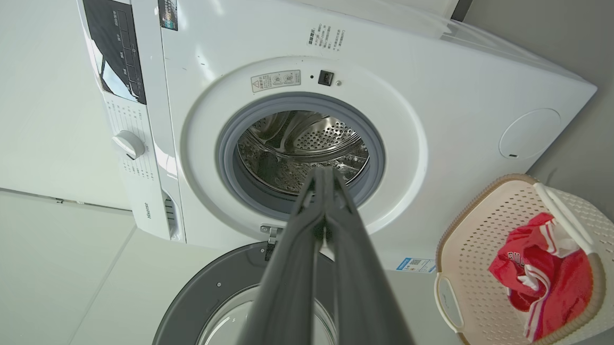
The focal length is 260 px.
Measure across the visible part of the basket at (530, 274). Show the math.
Real size ~ 31.3 cm
Opposite edges: (457, 333), (604, 216)
Size in the image = sqrt((604 - 457)**2 + (333 - 216)**2) = 188 px
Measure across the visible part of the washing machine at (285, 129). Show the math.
Real size ~ 85.6 cm
Opposite edges: (119, 165), (565, 69)
Size in the image = sqrt((565 - 119)**2 + (165 - 69)**2) = 456 px
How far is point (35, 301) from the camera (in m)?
0.98
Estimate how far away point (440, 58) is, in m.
0.39
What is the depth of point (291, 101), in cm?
44.9
